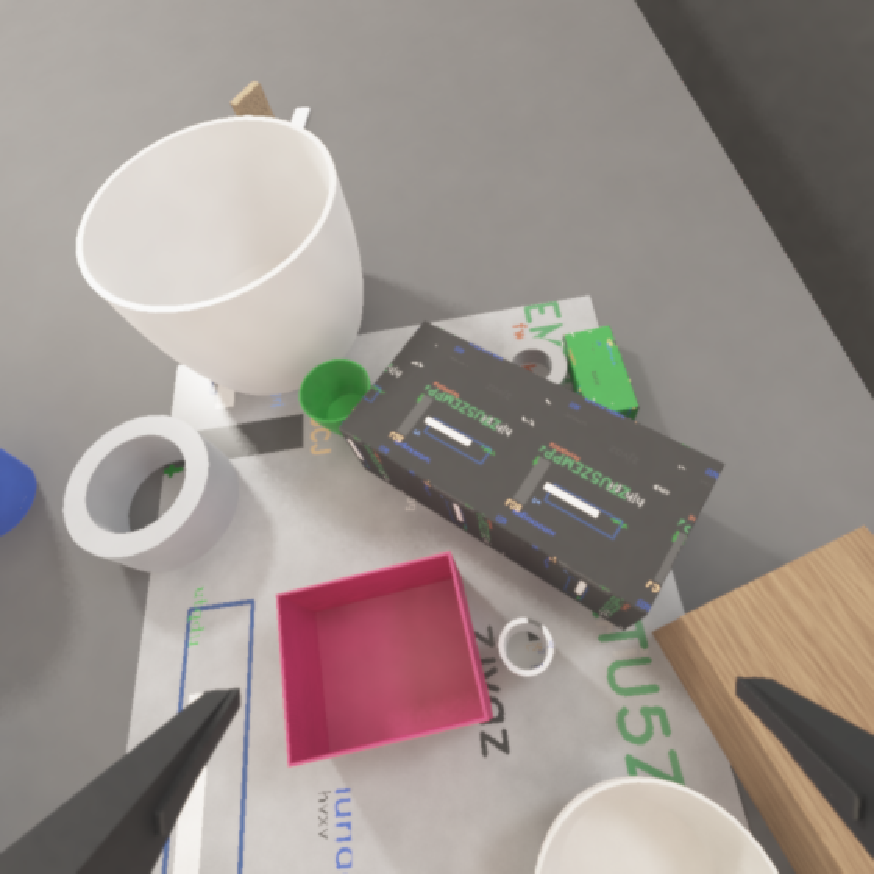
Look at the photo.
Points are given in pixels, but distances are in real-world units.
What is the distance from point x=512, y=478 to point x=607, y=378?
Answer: 5.2 in
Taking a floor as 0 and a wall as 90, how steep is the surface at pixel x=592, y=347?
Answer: 0 degrees
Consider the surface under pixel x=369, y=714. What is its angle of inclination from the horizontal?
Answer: 0 degrees
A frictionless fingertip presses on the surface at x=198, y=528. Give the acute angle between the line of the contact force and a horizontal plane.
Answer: 0 degrees
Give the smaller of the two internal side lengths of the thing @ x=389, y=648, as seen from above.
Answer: 3.4 in
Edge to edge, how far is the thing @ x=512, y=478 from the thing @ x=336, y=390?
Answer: 0.4 in
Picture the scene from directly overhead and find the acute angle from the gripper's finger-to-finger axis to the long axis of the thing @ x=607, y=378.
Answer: 83 degrees
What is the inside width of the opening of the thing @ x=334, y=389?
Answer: 2.0 in
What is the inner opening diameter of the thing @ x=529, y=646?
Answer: 1.0 in
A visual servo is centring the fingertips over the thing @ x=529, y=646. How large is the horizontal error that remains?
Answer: 1.2 in
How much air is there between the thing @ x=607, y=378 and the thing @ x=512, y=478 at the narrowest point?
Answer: 0.6 in
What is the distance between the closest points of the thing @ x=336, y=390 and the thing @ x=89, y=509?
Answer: 2.9 in
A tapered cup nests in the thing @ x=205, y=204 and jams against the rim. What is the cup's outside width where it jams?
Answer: 7.1 in
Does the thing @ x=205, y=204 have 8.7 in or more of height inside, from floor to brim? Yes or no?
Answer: no
